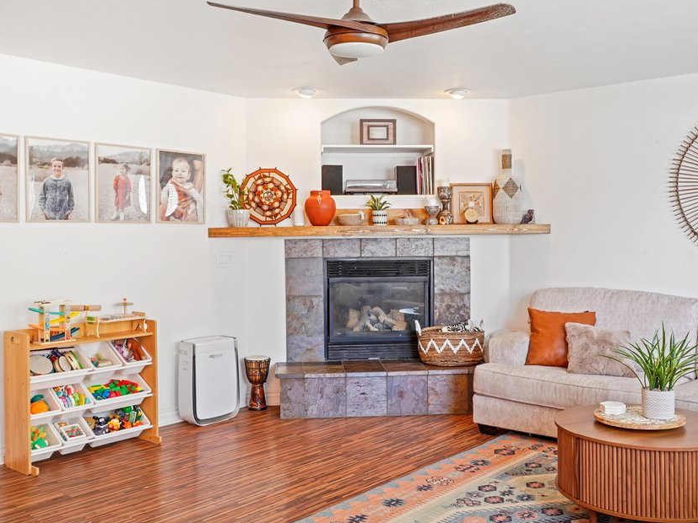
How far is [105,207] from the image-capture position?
4967 millimetres

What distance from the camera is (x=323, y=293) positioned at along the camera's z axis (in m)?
5.91

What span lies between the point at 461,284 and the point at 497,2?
2.89 metres

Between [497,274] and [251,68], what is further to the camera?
[497,274]

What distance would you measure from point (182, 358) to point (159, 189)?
1.20 meters

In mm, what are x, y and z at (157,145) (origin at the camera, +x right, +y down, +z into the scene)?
(-1352, -823, 5274)

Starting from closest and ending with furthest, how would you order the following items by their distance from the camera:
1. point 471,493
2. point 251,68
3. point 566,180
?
1. point 471,493
2. point 251,68
3. point 566,180

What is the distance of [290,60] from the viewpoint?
4.62 meters

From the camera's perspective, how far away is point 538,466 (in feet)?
14.0

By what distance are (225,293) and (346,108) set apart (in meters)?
1.75

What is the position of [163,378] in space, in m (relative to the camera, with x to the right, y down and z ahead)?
(-1.31, 0.82, 5.31)

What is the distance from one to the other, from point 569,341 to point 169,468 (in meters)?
2.67

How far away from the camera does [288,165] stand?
5.94 metres

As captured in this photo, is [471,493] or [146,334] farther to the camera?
[146,334]

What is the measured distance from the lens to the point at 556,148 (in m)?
5.78

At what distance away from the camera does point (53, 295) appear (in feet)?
15.5

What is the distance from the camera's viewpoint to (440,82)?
5317 mm

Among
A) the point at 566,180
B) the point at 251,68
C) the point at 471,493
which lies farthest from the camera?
the point at 566,180

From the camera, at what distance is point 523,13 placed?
3.68m

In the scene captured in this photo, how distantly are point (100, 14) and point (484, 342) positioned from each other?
3.57 meters

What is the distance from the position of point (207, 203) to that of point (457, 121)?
6.96ft

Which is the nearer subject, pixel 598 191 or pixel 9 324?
pixel 9 324

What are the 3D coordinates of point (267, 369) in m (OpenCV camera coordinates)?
(-0.63, 0.83, 5.78)
